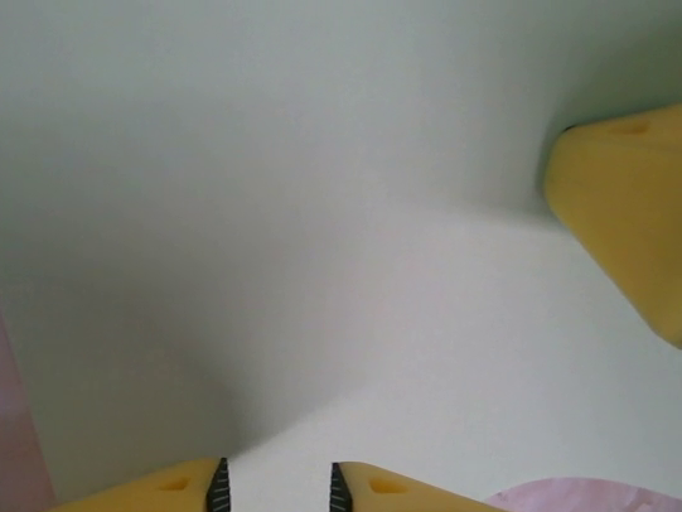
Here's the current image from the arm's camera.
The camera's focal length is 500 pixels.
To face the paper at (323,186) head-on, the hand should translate 1 cm to the right and 5 cm up.
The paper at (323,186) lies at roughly 10 cm from the camera.
